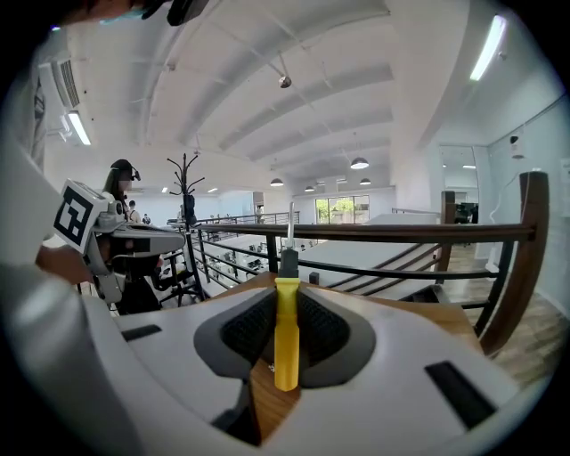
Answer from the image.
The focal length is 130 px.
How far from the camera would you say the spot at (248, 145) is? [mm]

4809 millimeters.

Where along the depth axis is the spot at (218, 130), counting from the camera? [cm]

362.9 centimeters.

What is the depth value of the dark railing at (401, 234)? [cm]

49.5 centimeters.

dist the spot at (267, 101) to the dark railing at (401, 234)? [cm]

397.6 centimeters.

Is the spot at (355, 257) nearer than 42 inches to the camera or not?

No.

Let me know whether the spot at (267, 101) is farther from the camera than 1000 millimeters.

Yes.

